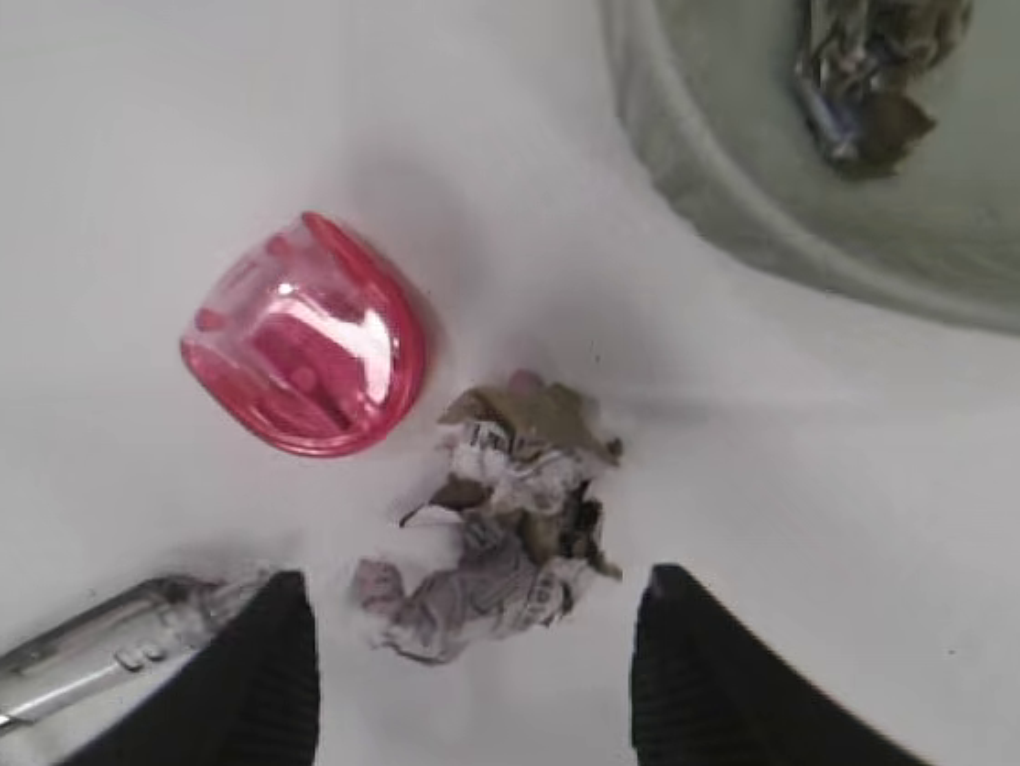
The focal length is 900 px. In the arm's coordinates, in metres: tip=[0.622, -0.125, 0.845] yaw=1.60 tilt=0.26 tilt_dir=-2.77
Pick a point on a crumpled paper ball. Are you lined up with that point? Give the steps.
Crumpled paper ball: pixel (493, 532)
Where the gripper would land: (484, 510)
Offset right in the image: about 0.002 m
Offset up in the image: about -0.004 m
Image right, in the arm's axes = (cos(yaw), sin(yaw)) = (cos(1.60), sin(1.60)) = (-0.029, 1.000)
Image up, in the arm's axes = (-sin(yaw), cos(yaw)) = (-1.000, -0.029)
Move = offset right * image right + offset up * image up = 0.002 * (-0.029, 1.000) + (-0.004) * (-1.000, -0.029) = (0.004, 0.002) m
Target = tip + move = (0.622, -0.125) + (0.004, 0.002) = (0.626, -0.123) m
Distance to move = sqrt(0.004^2 + 0.002^2) = 0.004 m
Lined up (within 0.02 m)? 0.004 < 0.02, so yes
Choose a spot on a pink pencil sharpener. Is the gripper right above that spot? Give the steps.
Pink pencil sharpener: pixel (306, 334)
Where the gripper would land: (484, 510)
Offset right in the image: about -0.032 m
Offset up in the image: about 0.030 m
Image right, in the arm's axes = (cos(yaw), sin(yaw)) = (cos(1.60), sin(1.60)) = (-0.029, 1.000)
Image up, in the arm's axes = (-sin(yaw), cos(yaw)) = (-1.000, -0.029)
Move = offset right * image right + offset up * image up = -0.032 * (-0.029, 1.000) + 0.030 * (-1.000, -0.029) = (-0.029, -0.033) m
Target = tip + move = (0.622, -0.125) + (-0.029, -0.033) = (0.593, -0.158) m
Distance to move = sqrt((-0.029)^2 + (-0.033)^2) = 0.044 m
Lined up (within 0.02 m)? 0.044 >= 0.02, so no
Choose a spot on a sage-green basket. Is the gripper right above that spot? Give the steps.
Sage-green basket: pixel (713, 175)
Where the gripper would land: (484, 510)
Offset right in the image: about 0.041 m
Offset up in the image: about 0.059 m
Image right, in the arm's axes = (cos(yaw), sin(yaw)) = (cos(1.60), sin(1.60)) = (-0.029, 1.000)
Image up, in the arm's axes = (-sin(yaw), cos(yaw)) = (-1.000, -0.029)
Move = offset right * image right + offset up * image up = 0.041 * (-0.029, 1.000) + 0.059 * (-1.000, -0.029) = (-0.060, 0.039) m
Target = tip + move = (0.622, -0.125) + (-0.060, 0.039) = (0.562, -0.086) m
Distance to move = sqrt((-0.060)^2 + 0.039^2) = 0.072 m
Lined up (within 0.02 m)? 0.072 >= 0.02, so no
